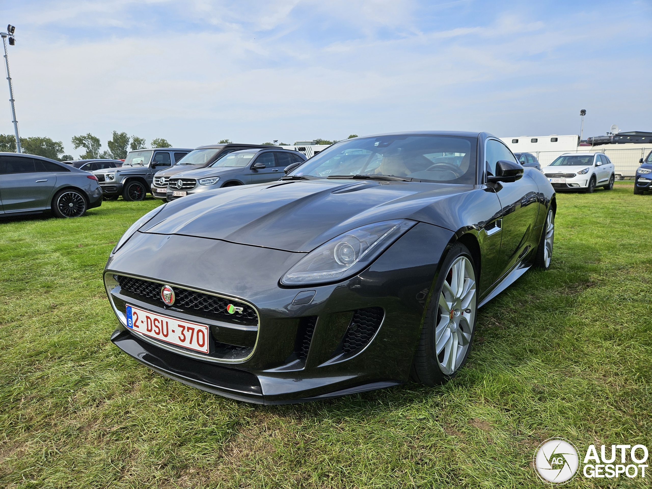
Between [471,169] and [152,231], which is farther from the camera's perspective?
[471,169]

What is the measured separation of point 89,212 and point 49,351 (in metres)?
8.55

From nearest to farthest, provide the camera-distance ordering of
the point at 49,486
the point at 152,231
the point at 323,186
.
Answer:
the point at 49,486 < the point at 152,231 < the point at 323,186

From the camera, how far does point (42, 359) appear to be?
2334mm

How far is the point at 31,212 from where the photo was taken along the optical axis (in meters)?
8.24

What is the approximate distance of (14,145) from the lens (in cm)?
7475

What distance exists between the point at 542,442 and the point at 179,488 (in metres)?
1.37

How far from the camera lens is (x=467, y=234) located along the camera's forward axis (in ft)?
7.02

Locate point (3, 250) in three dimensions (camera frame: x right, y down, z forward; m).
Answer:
(-4.11, 0.08, 5.34)

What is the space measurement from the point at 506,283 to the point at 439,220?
1.38 meters

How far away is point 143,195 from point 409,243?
13.2m

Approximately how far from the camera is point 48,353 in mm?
2402

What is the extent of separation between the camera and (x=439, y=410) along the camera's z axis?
1844 mm

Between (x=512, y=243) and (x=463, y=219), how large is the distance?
1.06 meters

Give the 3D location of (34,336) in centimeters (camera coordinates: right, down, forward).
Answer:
(-183, 58, 263)

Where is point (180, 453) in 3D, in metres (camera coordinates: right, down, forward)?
(-0.55, 0.80, 1.60)

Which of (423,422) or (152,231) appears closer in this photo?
(423,422)

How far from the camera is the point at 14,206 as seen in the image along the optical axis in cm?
798

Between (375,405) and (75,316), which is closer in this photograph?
(375,405)

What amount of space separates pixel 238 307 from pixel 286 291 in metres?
0.21

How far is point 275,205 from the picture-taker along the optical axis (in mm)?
2213

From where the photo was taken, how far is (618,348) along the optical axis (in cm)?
238

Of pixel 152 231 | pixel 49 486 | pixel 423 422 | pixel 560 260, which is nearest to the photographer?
pixel 49 486
